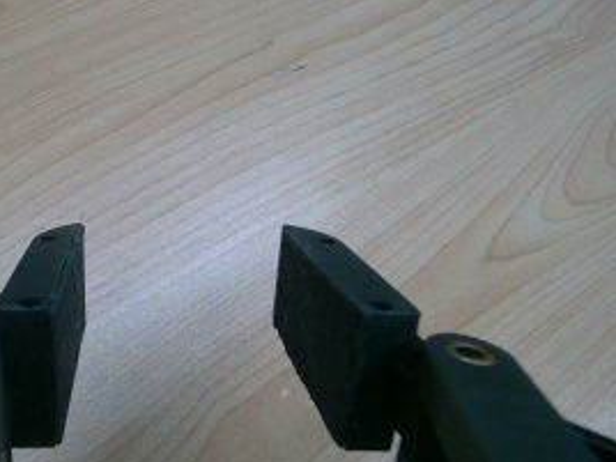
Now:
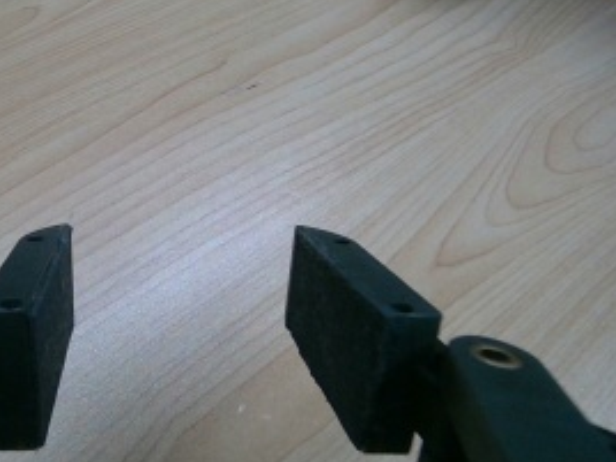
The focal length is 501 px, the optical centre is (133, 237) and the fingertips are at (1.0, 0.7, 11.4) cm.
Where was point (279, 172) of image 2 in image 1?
[326, 156]
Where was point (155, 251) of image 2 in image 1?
[198, 232]
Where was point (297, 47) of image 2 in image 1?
[348, 28]
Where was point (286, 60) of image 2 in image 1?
[335, 42]
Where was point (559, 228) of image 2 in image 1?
out of view
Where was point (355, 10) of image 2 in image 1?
out of view
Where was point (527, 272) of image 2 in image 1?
[584, 270]
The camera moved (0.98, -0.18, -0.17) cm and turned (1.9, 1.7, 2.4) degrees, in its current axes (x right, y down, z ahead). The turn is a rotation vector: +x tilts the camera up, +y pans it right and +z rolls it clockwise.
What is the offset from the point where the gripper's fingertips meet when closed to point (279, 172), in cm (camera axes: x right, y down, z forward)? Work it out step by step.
Same point in image 1: (326, 156)
Lens distortion: small
Without the rotation = (326, 156) rotated by (-1.9, -1.7, -2.4) degrees = (305, 166)
Parallax in x = 305 − 279 = 26 px
Pixels from centre = 305 − 133 = 172 px
Depth = (focal length × move right − pixels from centre × move ahead) / parallax = (501 × 0.98 − 172 × (-0.17)) / 26 = (490.98 − (-29.24)) / 26 = 520.22 / 26 = 20.0 cm
Right of the camera = (x − centre x) × depth / focal length = (279 − 133) × 20.0 / 501 = 5.8 cm
Down from the camera = (y − centre y) × depth / focal length = (172 − 237) × 20.0 / 501 = -2.6 cm
From the fingertips = (right, down, depth) − fingertips = (5.8, -2.6, 20.0) − (1.0, 0.7, 11.4) = (4.8, -3.3, 8.6) cm
If I closed now, would that point be between the fingertips? no
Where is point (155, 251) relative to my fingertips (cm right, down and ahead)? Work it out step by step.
Same point in image 1: (198, 232)
Lens distortion: small
Without the rotation = (198, 232) rotated by (-1.9, -1.7, -2.4) degrees = (183, 246)
Parallax in x = 183 − 155 = 28 px
Pixels from centre = 183 − 133 = 50 px
Depth = (focal length × move right − pixels from centre × move ahead) / parallax = (501 × 0.98 − 50 × (-0.17)) / 28 = (490.98 − (-8.5)) / 28 = 499.48 / 28 = 17.8 cm
Right of the camera = (x − centre x) × depth / focal length = (155 − 133) × 17.8 / 501 = 0.8 cm
Down from the camera = (y − centre y) × depth / focal length = (251 − 237) × 17.8 / 501 = 0.5 cm
From the fingertips = (right, down, depth) − fingertips = (0.8, 0.5, 17.8) − (1.0, 0.7, 11.4) = (-0.2, -0.2, 6.4) cm
If I closed now, would that point be between the fingertips? no
